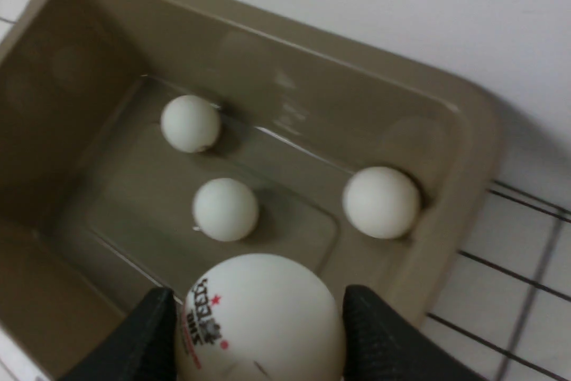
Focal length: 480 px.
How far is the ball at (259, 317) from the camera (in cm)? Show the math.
True span ~ 3.7 cm
Opposite edges: (179, 317), (340, 317)
Apparent span = 340 - 179 = 161 px
Distance from the camera = focal length * true span / apparent span = 480 * 3.7 / 161 = 11.0 cm
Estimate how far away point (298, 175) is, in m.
0.329
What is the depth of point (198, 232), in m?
0.331
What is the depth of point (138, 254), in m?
0.336
